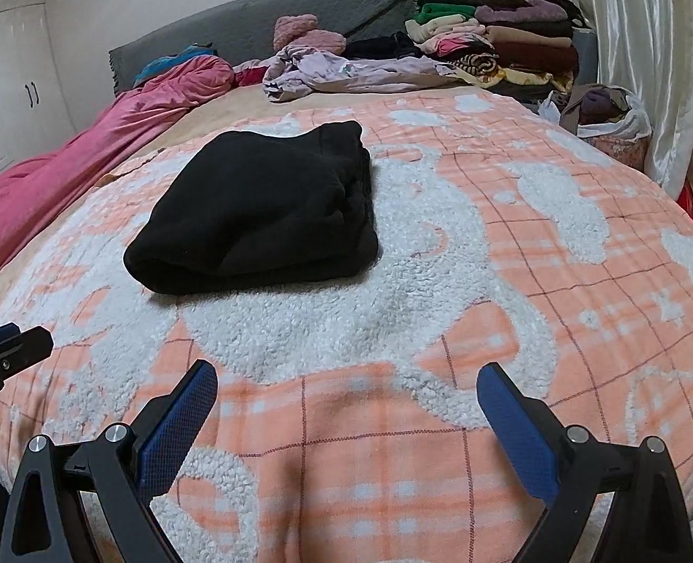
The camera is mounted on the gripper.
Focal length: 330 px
The z-distance from the camera to the surface at (330, 287) is 22.0 centimetres.
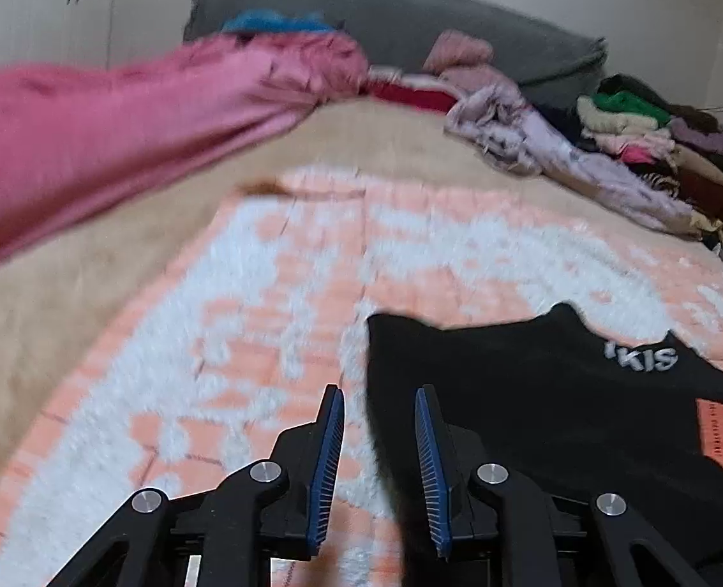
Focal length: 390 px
The z-distance from the camera to the surface at (313, 566) is 12.9 centimetres.
